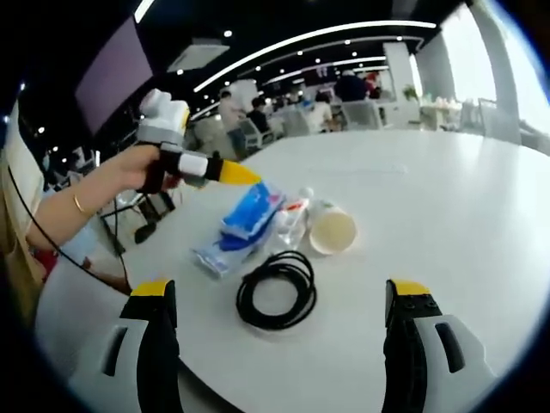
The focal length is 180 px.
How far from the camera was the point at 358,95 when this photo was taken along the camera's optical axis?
1.973 metres

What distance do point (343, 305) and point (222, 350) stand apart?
0.530 ft

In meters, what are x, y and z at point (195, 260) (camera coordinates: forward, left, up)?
(0.336, 0.171, -0.118)

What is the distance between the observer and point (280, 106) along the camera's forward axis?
3.197 meters

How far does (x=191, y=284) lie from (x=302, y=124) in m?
2.513

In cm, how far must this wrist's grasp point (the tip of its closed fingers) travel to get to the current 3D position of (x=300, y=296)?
10.5

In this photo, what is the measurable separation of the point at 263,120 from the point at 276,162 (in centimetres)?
225.3

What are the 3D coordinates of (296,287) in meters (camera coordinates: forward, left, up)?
(0.226, -0.024, -0.114)

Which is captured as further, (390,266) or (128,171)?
(390,266)

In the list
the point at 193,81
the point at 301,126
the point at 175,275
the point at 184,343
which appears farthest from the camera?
the point at 193,81

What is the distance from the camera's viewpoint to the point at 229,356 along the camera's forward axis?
0.155 metres

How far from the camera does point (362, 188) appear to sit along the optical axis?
15.60 inches

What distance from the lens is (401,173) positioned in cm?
40.4

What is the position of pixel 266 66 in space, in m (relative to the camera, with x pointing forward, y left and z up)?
(4.428, 0.361, 4.155)

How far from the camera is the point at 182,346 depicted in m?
0.169

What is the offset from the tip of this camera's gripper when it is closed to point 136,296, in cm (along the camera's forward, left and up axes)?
(-6.1, 8.9, 0.5)

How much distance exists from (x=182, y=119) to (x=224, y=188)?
0.476 m

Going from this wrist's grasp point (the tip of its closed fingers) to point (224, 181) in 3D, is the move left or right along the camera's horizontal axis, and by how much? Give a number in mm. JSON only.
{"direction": "left", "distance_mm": 72}

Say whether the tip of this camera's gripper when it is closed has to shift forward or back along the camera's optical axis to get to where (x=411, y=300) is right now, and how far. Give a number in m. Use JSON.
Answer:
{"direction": "back", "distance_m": 0.063}

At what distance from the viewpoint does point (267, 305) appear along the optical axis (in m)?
0.215

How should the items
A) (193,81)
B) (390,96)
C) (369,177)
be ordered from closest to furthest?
1. (369,177)
2. (193,81)
3. (390,96)

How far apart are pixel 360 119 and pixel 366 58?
427.3cm

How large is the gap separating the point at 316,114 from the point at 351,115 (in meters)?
0.633

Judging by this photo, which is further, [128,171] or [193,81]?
[193,81]

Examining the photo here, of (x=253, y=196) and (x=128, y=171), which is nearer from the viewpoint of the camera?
(x=128, y=171)

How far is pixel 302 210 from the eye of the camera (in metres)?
0.308

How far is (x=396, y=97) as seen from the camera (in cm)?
378.7
